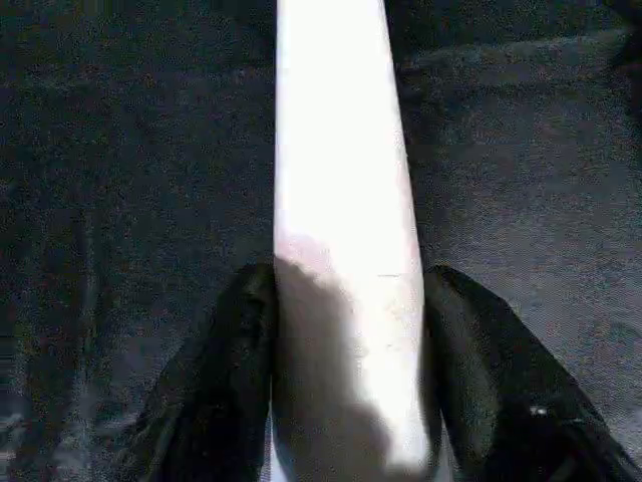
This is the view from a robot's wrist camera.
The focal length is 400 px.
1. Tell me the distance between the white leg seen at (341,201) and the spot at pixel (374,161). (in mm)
14 millimetres
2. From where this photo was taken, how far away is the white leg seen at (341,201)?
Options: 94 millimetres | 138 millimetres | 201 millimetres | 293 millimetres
94 millimetres
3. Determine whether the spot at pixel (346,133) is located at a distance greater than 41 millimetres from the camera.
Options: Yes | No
Yes
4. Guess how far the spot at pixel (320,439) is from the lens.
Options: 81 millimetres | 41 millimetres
81 millimetres
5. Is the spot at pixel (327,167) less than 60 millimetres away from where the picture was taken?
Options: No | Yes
No
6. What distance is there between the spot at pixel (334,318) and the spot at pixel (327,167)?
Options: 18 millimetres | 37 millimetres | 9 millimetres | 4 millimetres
37 millimetres
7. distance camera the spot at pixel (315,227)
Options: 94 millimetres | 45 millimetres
94 millimetres
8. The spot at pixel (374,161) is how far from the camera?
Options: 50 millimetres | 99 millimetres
99 millimetres
